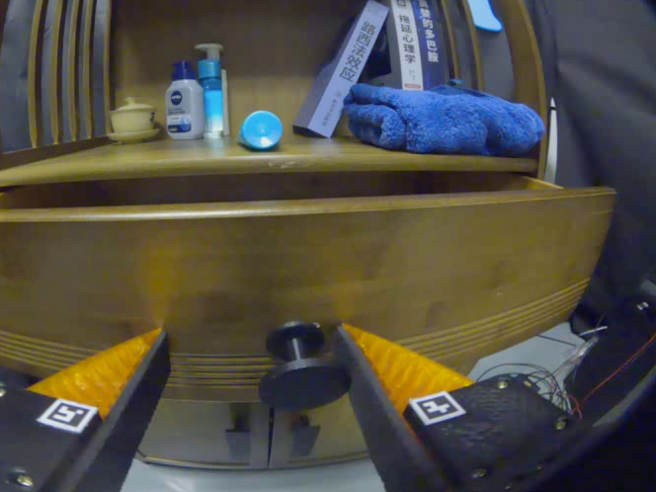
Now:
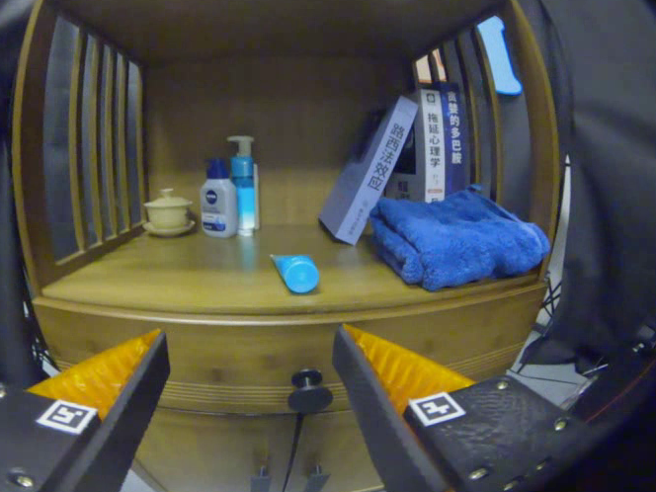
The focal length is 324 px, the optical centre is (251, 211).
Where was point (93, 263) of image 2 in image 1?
[47, 159]
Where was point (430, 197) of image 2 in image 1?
[407, 89]
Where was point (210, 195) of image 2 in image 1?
[176, 95]
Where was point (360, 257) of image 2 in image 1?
[334, 142]
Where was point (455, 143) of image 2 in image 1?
[430, 43]
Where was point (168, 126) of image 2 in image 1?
[135, 44]
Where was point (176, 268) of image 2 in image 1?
[131, 153]
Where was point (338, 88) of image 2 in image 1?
[309, 4]
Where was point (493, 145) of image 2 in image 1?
[468, 40]
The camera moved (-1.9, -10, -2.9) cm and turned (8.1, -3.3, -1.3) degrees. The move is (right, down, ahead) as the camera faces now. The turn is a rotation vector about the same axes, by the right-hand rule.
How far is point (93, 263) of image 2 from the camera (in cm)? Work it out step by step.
In image 1: (47, 159)
Lens distortion: too large to triangulate
Depth: about 37.1 cm
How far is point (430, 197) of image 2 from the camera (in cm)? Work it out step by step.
In image 1: (407, 89)
Lens distortion: too large to triangulate
Depth: about 41.0 cm
